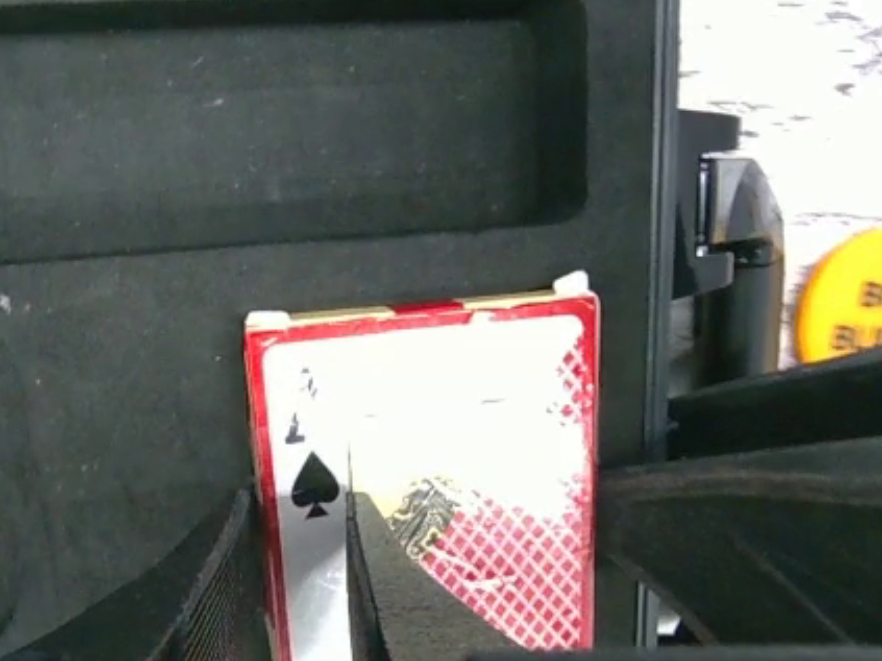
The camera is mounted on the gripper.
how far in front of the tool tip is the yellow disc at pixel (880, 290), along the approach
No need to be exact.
9 cm

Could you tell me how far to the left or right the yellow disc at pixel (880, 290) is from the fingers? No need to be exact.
right 16 cm

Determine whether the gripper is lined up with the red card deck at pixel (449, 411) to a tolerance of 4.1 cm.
yes

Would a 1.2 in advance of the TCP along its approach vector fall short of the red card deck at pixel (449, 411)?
no

